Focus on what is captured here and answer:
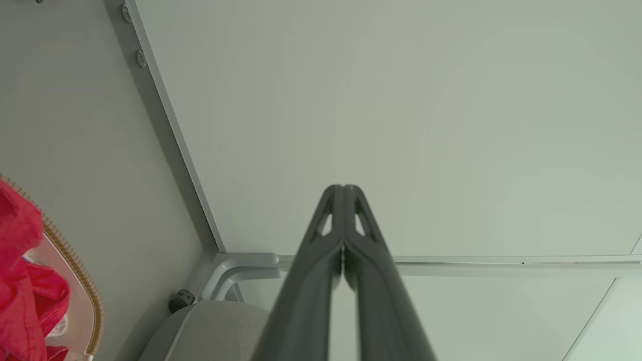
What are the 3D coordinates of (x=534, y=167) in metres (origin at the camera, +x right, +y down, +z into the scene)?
(0.477, -0.030, 0.682)

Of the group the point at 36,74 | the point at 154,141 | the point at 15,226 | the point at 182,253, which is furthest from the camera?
the point at 182,253

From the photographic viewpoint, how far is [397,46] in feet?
1.92

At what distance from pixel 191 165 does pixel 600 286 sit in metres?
1.17

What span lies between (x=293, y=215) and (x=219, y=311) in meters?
0.29

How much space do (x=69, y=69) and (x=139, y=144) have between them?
208mm

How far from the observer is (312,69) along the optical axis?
630mm

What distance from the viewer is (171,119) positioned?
0.73 metres

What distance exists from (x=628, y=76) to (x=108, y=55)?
999 millimetres

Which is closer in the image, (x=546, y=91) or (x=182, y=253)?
(x=546, y=91)

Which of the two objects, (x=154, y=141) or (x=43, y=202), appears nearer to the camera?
(x=43, y=202)

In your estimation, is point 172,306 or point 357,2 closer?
point 357,2

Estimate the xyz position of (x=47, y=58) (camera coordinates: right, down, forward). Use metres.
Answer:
(-0.444, -0.198, 0.508)

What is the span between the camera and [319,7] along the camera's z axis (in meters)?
0.56

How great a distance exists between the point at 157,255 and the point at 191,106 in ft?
1.22

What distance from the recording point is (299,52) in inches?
24.16

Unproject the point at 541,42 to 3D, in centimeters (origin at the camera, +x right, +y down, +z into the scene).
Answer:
(39.1, -24.5, 53.5)

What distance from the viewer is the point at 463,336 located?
105.8 centimetres

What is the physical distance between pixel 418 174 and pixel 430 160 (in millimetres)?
46

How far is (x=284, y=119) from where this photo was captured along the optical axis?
70.0 centimetres

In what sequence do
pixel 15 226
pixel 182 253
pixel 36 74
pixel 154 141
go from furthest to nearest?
pixel 182 253 → pixel 154 141 → pixel 36 74 → pixel 15 226

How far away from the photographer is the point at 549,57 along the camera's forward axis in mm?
547

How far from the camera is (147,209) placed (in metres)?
0.75
